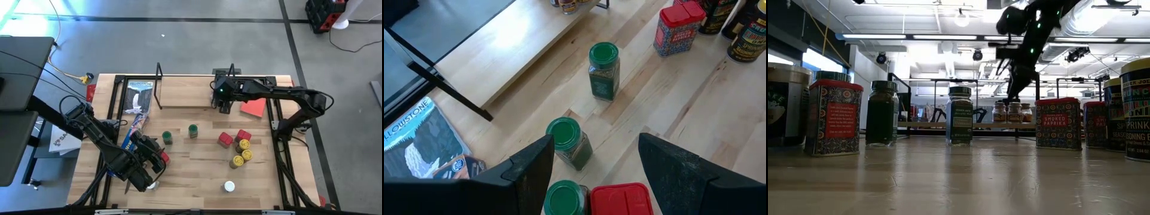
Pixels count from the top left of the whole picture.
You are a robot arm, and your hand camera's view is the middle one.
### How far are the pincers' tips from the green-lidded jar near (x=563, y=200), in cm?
12.0 cm

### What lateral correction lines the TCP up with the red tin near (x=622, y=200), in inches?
1.6 in right

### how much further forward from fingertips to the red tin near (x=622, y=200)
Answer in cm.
7.0 cm

